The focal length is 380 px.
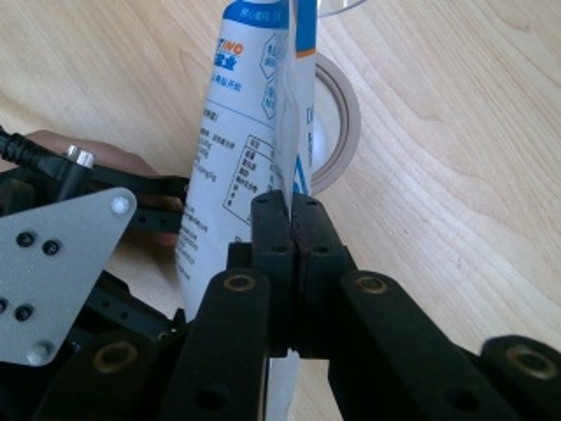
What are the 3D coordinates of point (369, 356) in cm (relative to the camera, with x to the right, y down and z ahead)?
(1.4, 2.3, 6.2)

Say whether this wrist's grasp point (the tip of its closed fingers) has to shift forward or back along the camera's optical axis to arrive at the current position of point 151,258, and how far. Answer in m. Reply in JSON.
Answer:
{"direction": "forward", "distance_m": 0.159}

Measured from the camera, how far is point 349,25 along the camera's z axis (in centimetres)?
28.7

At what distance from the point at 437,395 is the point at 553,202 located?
1.018 ft

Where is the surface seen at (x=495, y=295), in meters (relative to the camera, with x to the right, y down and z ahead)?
(0.159, 0.063, 0.294)

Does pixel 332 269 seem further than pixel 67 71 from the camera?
No

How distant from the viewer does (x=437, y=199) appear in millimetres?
291

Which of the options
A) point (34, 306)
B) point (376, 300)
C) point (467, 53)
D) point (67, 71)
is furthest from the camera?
point (467, 53)

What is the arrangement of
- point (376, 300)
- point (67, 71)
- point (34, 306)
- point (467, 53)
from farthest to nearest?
point (467, 53), point (67, 71), point (34, 306), point (376, 300)

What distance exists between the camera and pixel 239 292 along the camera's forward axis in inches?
2.77

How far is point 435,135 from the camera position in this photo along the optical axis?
291 mm

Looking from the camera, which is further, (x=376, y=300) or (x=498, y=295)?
(x=498, y=295)

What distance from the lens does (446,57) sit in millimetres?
293

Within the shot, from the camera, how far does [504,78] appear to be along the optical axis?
29.6 cm

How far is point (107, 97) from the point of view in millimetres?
270

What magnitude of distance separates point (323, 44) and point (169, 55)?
0.375ft

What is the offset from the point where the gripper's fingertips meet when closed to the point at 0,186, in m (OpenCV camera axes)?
(-0.100, -0.015, 0.015)

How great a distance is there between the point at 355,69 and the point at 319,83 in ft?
0.353

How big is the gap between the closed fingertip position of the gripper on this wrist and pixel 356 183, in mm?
183

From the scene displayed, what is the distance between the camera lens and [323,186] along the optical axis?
0.635 feet

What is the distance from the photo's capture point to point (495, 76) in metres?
0.296

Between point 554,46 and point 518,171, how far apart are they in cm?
9.8

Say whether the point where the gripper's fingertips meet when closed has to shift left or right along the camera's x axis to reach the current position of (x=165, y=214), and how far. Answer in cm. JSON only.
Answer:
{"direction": "left", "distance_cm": 5.5}

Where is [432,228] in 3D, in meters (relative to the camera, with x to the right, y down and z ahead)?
(0.111, 0.014, 0.290)

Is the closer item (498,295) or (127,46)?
(127,46)

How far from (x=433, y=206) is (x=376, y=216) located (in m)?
0.044

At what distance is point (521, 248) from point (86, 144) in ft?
1.006
